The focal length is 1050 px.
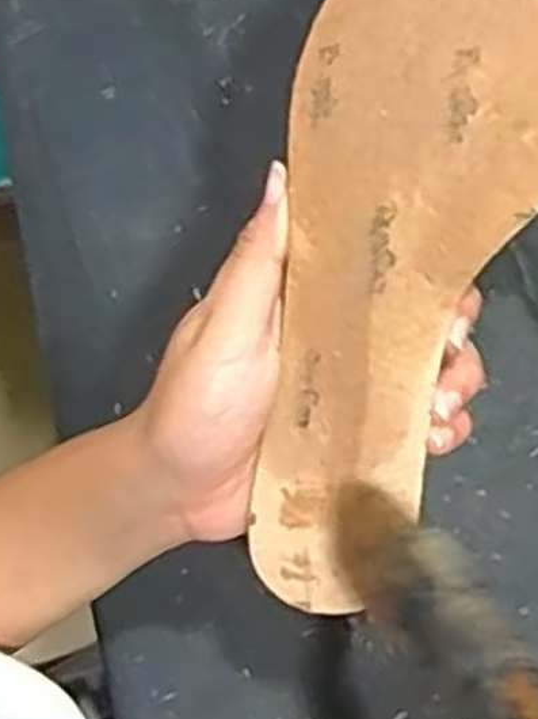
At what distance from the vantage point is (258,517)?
339 millimetres

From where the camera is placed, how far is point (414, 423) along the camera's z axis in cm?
32.3

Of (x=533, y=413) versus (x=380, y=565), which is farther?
(x=533, y=413)

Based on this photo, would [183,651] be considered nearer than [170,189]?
Yes

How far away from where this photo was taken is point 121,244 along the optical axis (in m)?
0.494

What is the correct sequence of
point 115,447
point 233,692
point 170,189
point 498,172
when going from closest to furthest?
1. point 498,172
2. point 115,447
3. point 233,692
4. point 170,189

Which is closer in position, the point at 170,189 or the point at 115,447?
the point at 115,447

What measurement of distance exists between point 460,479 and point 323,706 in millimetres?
111

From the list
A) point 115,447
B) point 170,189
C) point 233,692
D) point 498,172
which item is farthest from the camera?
point 170,189

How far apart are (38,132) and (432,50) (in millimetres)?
274

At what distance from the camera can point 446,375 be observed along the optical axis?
32.2 centimetres

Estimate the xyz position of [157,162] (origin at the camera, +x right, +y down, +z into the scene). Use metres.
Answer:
(-0.054, -0.096, 0.506)

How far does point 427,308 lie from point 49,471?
14.0 cm

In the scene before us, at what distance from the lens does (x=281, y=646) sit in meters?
0.439

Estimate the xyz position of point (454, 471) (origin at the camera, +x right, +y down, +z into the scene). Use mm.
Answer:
(80, 48, 464)

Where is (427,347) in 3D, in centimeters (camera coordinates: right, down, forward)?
(4.7, -0.4, 31.5)

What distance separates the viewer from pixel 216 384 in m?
0.311

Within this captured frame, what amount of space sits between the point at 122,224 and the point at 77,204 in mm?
25

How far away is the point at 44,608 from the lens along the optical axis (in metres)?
0.366

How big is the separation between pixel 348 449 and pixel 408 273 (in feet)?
0.192

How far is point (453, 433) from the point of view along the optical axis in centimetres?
32.9

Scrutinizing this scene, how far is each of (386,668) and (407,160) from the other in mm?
229

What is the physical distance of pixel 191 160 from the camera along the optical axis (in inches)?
19.89
